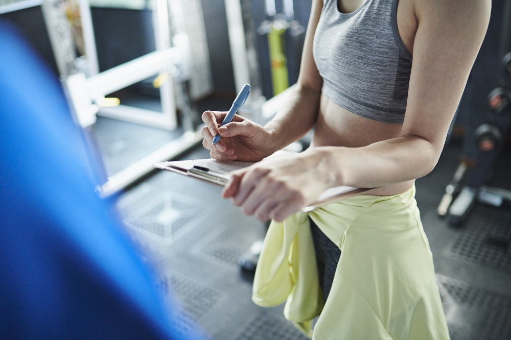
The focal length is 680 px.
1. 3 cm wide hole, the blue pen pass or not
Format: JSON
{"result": true}
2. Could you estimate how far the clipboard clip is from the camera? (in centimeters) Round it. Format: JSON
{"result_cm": 105}
